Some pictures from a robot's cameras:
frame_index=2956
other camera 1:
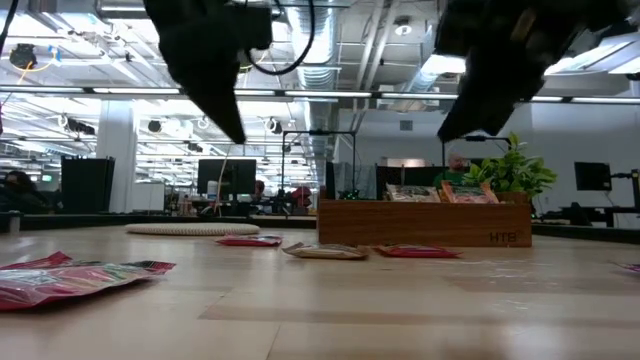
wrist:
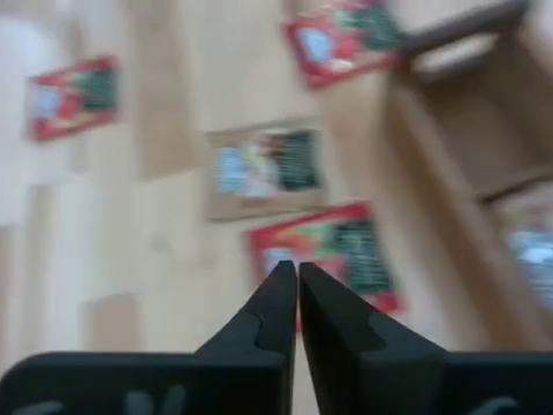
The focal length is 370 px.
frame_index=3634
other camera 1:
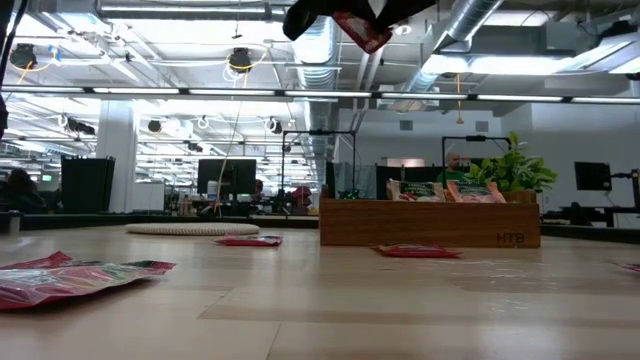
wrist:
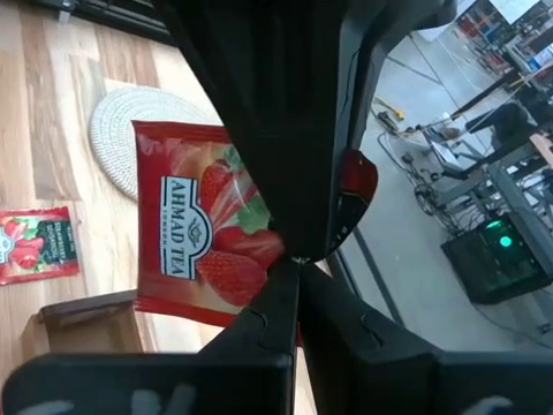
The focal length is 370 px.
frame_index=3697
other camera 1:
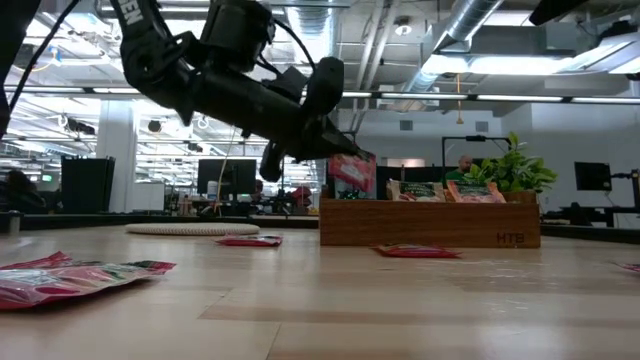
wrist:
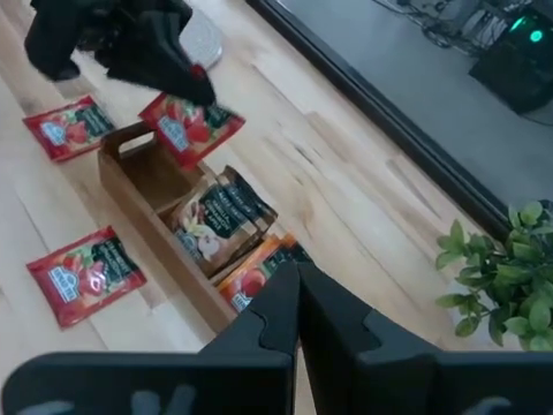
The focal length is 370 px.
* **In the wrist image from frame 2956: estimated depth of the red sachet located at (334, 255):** 21.1 centimeters.
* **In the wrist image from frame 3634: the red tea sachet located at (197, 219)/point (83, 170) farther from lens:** Point (83, 170).
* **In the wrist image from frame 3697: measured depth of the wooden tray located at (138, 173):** 37.7 centimeters.
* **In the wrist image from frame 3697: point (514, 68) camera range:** 236.2 centimeters.
